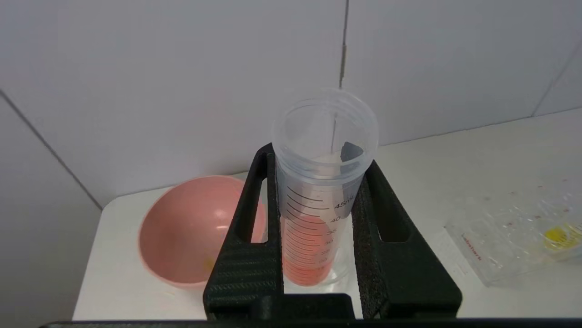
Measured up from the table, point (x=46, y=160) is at 4 inches.
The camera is 15 inches above the table.
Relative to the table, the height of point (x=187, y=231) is 1 inch.
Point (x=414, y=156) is 0 inches above the table.
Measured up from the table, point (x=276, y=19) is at 10 inches.
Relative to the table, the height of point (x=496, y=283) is 0 inches.
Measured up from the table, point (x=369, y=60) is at 7 inches.
